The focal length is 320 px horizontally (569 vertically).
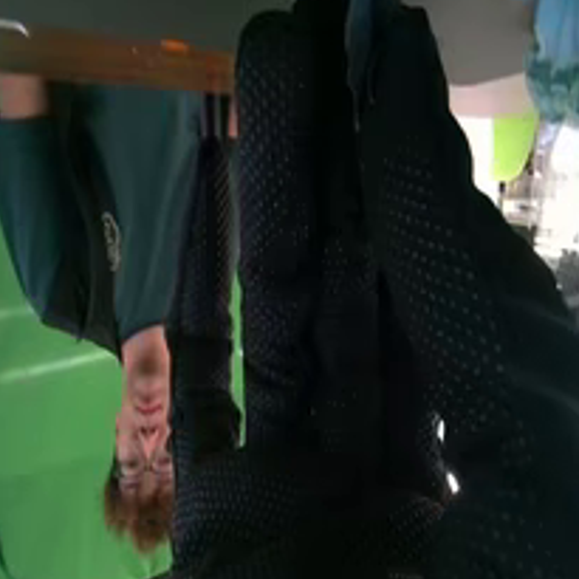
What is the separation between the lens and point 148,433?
0.732 meters

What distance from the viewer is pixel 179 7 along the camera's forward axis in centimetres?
17.6

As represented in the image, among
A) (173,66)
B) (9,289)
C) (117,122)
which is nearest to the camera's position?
(173,66)

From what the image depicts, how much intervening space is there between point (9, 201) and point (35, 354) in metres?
0.613

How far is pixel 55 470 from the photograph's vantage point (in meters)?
1.143

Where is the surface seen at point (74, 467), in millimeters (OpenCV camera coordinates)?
(-779, 364, 1174)

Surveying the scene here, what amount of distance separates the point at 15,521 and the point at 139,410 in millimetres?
761

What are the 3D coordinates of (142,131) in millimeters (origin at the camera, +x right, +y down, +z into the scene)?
(-293, -177, 644)

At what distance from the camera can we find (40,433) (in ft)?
3.644

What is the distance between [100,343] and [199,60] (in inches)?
23.64

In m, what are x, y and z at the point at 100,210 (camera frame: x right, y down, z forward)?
(-0.379, -0.089, 0.648)

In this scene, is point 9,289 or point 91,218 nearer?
point 91,218

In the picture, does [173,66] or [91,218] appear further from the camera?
[91,218]

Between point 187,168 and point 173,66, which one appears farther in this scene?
point 187,168

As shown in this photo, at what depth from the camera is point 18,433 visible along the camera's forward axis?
1.080 m

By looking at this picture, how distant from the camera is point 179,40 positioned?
21.5cm

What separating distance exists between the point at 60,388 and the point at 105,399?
0.140 metres

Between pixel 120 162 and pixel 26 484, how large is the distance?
0.894 meters

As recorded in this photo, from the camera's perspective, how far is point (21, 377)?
1066mm

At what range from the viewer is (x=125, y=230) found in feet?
2.203

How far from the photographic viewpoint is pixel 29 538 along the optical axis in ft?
3.704

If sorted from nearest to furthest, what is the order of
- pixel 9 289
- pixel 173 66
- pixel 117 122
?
1. pixel 173 66
2. pixel 117 122
3. pixel 9 289

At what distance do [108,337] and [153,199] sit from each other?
20.3cm
